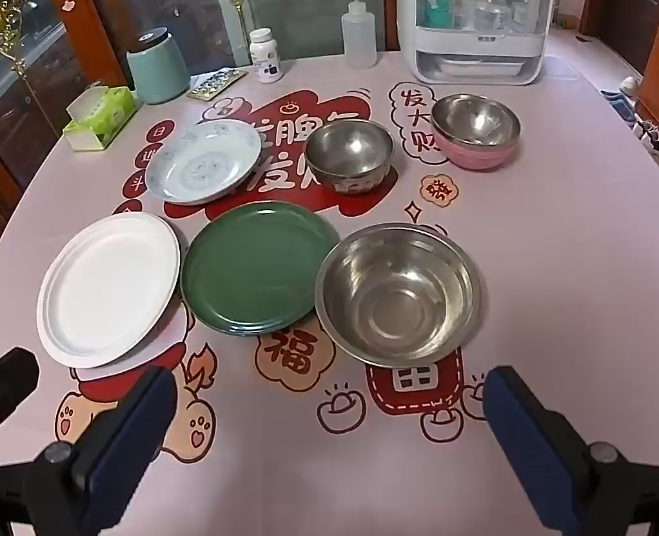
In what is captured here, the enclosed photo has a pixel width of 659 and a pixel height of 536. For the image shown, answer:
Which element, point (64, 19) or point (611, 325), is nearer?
point (611, 325)

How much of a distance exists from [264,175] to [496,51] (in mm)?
432

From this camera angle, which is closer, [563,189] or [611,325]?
[611,325]

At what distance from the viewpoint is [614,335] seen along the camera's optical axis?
34.6 centimetres

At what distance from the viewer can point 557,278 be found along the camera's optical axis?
39.5 centimetres

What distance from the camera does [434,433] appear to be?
32.4cm

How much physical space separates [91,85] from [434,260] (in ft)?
2.63

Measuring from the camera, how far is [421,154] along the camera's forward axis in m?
0.52

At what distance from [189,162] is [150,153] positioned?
0.10 meters

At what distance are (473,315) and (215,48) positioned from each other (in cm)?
75.7

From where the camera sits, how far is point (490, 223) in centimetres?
44.7

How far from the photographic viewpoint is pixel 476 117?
0.49m

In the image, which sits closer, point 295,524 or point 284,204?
point 295,524

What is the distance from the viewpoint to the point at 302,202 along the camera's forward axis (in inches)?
19.46

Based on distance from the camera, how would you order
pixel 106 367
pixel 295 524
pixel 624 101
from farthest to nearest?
pixel 624 101, pixel 106 367, pixel 295 524

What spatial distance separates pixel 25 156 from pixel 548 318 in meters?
1.47

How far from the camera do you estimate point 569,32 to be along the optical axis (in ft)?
7.67

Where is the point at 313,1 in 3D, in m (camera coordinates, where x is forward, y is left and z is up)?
(0.659, 0.033, 0.533)

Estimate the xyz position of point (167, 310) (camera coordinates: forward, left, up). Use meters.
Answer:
(0.424, 0.186, -0.050)

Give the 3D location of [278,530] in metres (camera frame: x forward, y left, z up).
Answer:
(0.288, 0.045, -0.230)

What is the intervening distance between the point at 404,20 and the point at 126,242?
570mm

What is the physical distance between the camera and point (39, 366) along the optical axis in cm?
39.4

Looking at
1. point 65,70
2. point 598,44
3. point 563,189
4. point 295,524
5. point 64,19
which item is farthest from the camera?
point 598,44
